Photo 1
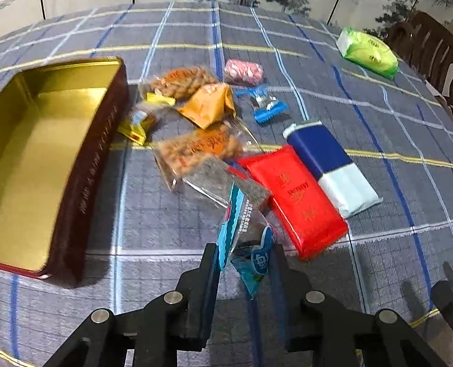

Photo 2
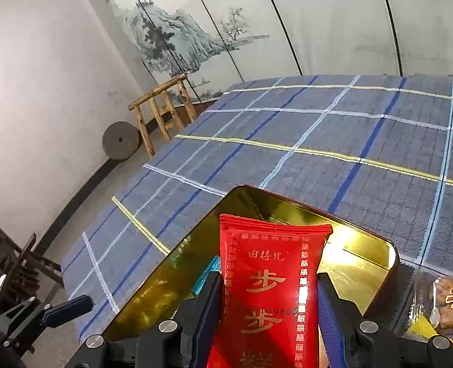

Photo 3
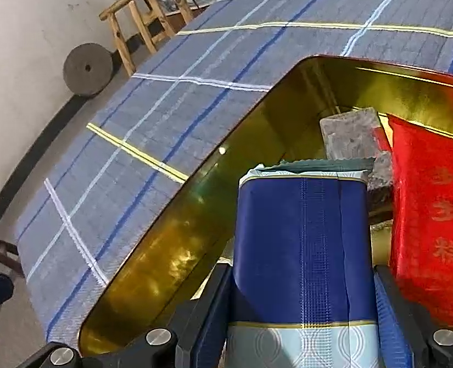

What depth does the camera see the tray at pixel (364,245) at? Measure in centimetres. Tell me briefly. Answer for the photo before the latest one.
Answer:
Maybe 16.9 centimetres.
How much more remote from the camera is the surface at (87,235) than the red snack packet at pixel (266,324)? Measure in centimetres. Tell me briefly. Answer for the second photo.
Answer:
Just about 40.3 centimetres.
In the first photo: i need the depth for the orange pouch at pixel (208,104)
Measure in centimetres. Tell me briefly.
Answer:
Maybe 23.0 centimetres.
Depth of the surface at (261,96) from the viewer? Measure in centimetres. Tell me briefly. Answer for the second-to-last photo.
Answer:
It's about 57.6 centimetres away.
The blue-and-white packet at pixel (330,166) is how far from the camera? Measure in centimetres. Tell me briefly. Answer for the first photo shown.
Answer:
Roughly 23.2 centimetres.
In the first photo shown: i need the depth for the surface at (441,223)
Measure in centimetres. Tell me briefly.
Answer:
Estimated at 23.5 centimetres.
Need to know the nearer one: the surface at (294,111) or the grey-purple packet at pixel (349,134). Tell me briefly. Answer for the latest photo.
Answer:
The grey-purple packet at pixel (349,134) is nearer the lens.
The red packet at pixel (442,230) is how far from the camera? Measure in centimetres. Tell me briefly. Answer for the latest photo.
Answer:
12.0 centimetres, roughly.
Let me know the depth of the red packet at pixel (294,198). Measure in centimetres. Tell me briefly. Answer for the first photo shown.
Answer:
20.9 centimetres or so.
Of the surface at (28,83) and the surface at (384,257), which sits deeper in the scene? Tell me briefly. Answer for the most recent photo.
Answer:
I'd go with the surface at (28,83).
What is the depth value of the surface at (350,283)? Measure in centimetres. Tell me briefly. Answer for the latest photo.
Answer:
10.4 centimetres or so.
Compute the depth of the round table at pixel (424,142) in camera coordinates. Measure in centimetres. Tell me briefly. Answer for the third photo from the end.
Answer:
I'd say 32.7 centimetres.
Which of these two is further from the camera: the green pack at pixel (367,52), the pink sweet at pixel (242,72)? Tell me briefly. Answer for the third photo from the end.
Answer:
I think the green pack.
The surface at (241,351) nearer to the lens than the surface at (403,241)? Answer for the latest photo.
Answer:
Yes.
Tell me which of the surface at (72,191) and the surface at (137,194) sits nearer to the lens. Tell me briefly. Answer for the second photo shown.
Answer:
It looks like the surface at (137,194) is nearer.
